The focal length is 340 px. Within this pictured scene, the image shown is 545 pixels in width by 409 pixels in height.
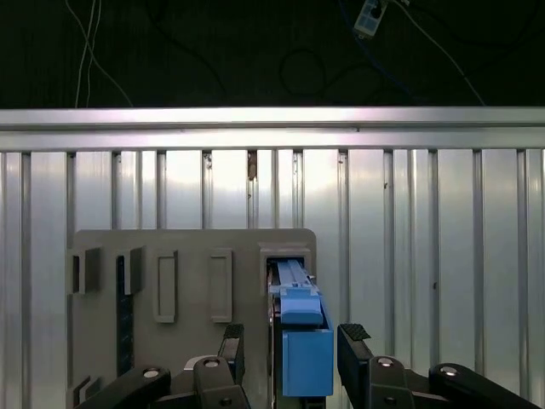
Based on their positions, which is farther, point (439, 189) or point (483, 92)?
point (483, 92)

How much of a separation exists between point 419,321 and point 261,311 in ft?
0.46

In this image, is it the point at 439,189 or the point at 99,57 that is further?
the point at 99,57

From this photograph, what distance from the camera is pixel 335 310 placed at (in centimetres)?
29.3

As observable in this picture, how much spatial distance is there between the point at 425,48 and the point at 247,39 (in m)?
0.59

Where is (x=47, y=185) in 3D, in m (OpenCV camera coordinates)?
(-0.197, -0.020, 0.295)

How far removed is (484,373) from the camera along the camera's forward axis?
292 mm

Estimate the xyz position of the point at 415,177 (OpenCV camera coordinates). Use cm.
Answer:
(12.8, -2.7, 29.7)

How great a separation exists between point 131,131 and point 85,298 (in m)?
0.15

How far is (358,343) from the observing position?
13.2 cm

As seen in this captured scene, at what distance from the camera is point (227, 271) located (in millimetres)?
277

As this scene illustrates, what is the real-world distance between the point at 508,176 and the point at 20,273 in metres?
0.44

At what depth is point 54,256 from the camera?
294mm

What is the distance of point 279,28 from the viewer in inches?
43.79

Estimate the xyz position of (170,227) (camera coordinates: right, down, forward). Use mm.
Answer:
(-87, 16, 295)

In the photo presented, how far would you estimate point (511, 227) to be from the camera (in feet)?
0.97

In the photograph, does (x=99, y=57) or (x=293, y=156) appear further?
(x=99, y=57)

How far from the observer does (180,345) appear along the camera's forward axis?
285 millimetres

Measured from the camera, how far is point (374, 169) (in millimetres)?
297

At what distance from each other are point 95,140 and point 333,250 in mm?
230
